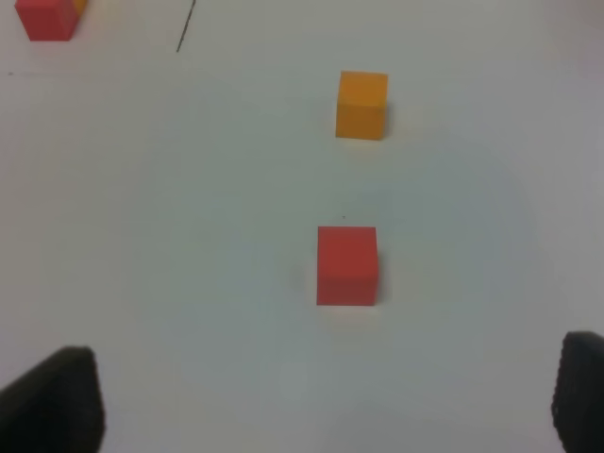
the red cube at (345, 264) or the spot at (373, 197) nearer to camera the red cube at (345, 264)
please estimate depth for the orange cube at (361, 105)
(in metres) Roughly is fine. 0.48 m
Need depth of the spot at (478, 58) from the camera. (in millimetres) 585 mm
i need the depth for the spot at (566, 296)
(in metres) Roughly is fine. 0.41 m
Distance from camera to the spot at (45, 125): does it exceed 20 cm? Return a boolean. true
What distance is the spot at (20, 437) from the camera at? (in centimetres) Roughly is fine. 9 cm
